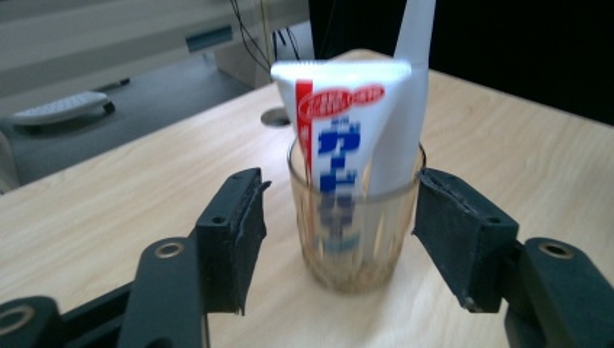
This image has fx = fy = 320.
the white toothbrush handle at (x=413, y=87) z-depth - 153mm
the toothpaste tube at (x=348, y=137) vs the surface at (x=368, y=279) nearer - the toothpaste tube at (x=348, y=137)
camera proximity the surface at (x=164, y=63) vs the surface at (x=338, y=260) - the surface at (x=338, y=260)
